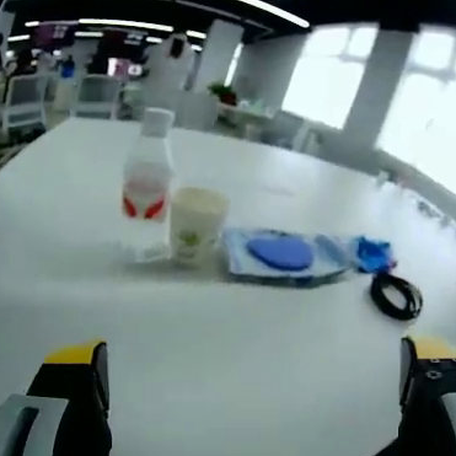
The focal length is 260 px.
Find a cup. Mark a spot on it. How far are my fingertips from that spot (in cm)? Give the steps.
Where the fingertips would meet: pixel (242, 333), depth ≈ 12.4 cm
Cup: pixel (198, 212), depth ≈ 27.8 cm
Forward = object depth - fingertip depth = 27.8 - 12.4 = 15.4 cm
Right of the fingertips ≈ -5.0 cm
Down from the fingertips ≈ -7.3 cm
Total distance = sqrt(forward^2 + right^2 + down^2) = sqrt(15.4^2 + (-5.0)^2 + (-7.3)^2) = 17.8 cm
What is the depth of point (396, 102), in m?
2.412
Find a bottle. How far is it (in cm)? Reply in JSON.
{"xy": [149, 172], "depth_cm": 24.3}
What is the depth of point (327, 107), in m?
3.411
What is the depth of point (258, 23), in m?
4.177
